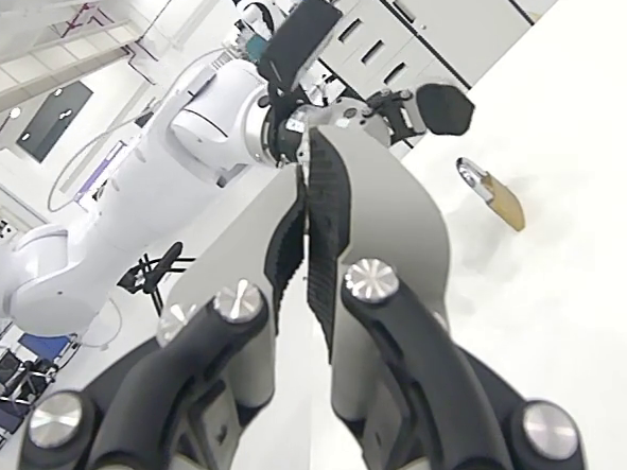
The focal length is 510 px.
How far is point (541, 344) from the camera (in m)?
0.294
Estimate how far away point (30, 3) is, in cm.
546.4
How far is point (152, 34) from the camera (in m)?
5.955
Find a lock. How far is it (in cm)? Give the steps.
Pixel: (494, 189)
Edge pixels: (459, 159), (525, 224)
Size in pixels = sqrt((525 - 459)**2 + (224 - 159)**2) = 93 px
Actual size ~ 6.7 cm
Depth = focal length * actual size / size in pixels = 510 * 6.7 / 93 = 36.7 cm
